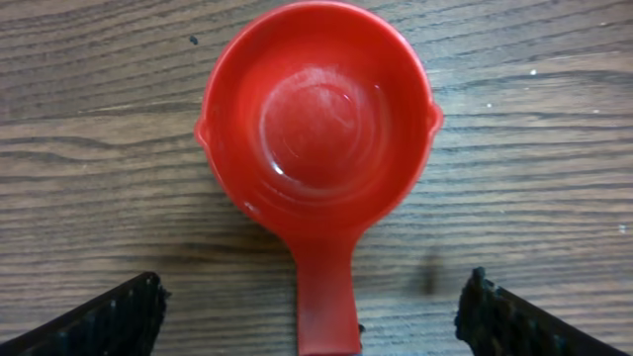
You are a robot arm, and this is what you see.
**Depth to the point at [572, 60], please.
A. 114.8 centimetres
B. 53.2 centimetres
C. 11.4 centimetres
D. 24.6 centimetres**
C.

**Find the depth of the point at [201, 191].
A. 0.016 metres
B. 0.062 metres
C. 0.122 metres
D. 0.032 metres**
C.

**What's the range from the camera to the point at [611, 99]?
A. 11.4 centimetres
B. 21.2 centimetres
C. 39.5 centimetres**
A.

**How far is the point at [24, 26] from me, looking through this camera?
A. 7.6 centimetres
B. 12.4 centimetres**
B.

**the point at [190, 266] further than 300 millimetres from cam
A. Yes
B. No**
B.

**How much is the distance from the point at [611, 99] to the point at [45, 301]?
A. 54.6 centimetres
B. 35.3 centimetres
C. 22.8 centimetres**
C.

